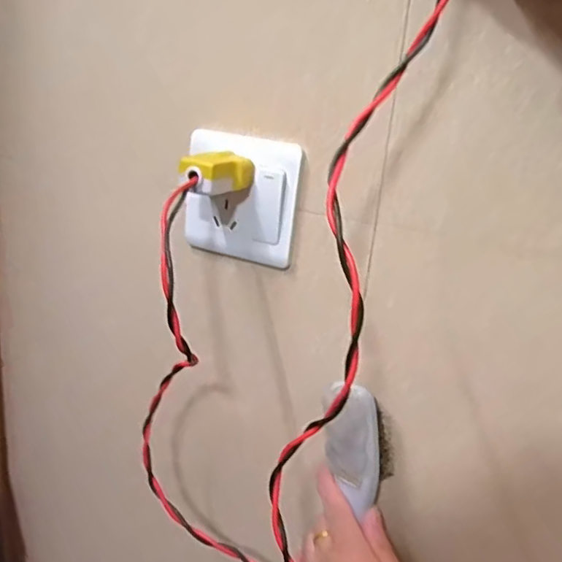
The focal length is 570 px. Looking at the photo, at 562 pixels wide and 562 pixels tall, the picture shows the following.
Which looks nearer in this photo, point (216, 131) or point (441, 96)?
point (441, 96)

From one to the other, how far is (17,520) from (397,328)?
1.652 ft

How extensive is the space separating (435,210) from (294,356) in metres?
0.149

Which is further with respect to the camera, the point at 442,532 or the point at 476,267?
the point at 442,532

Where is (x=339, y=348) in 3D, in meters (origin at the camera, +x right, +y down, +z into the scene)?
(0.042, 0.048, 0.408)

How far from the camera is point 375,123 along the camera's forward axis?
35.6 cm

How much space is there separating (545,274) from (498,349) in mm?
56

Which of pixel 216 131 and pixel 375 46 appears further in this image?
pixel 216 131

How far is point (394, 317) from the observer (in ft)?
1.266

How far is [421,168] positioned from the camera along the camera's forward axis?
0.354m

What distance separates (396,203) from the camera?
1.202 ft

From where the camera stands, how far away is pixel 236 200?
40.4 cm

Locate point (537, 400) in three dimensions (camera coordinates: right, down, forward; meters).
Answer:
(0.163, 0.076, 0.364)

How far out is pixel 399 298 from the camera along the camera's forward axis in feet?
1.253

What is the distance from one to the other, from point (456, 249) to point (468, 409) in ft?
0.358

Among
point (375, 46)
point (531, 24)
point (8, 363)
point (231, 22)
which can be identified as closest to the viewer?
point (531, 24)

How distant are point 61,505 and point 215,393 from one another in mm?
276

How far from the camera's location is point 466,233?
354 mm

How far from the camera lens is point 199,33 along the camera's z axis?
0.399 metres

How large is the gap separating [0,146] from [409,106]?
1.131 ft

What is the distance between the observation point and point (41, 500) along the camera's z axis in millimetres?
619

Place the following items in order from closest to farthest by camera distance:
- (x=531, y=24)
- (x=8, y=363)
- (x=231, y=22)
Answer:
1. (x=531, y=24)
2. (x=231, y=22)
3. (x=8, y=363)

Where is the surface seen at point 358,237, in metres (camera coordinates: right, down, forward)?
(0.052, -0.029, 0.380)
